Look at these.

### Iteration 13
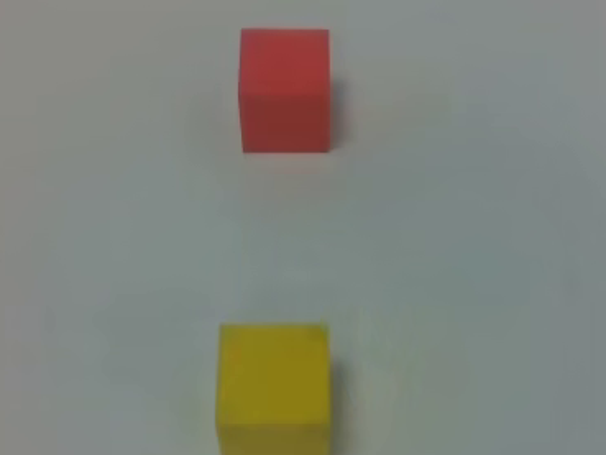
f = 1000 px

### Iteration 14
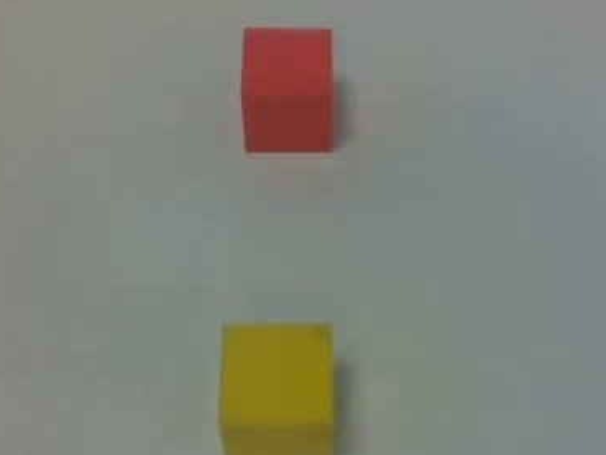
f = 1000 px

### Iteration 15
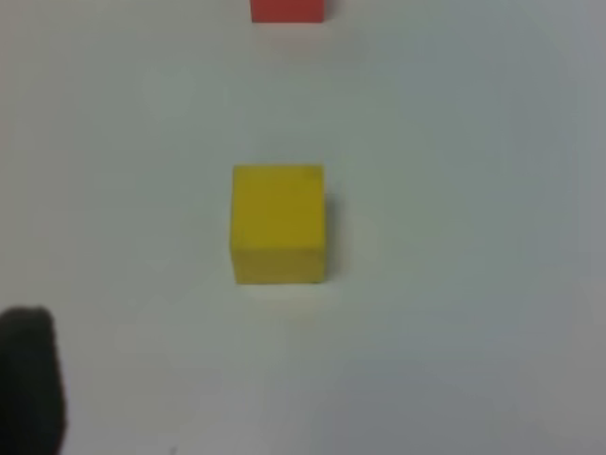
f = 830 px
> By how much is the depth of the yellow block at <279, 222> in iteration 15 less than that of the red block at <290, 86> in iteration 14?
8.1 centimeters
